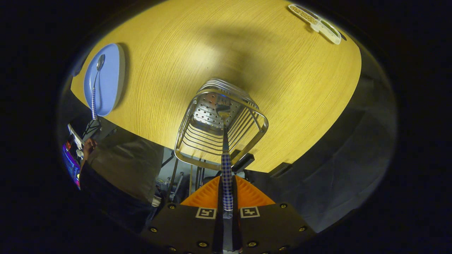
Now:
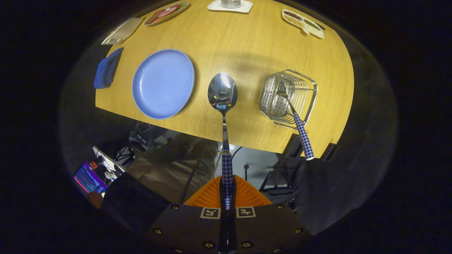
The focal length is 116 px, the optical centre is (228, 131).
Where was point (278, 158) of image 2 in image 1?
hidden
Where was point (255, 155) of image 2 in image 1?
hidden
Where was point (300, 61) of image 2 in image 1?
[279, 63]
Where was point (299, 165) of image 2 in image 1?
hidden
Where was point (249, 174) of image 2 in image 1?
hidden
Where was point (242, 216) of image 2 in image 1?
on the gripper
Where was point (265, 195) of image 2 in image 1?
hidden
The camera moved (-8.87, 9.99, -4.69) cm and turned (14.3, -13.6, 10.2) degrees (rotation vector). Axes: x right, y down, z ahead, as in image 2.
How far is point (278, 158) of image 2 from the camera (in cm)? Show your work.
Match in image 1: hidden, so can't triangulate
Estimated depth ≈ 116.2 cm
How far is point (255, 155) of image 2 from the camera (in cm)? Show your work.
Match in image 1: hidden, so can't triangulate
Estimated depth ≈ 114.8 cm
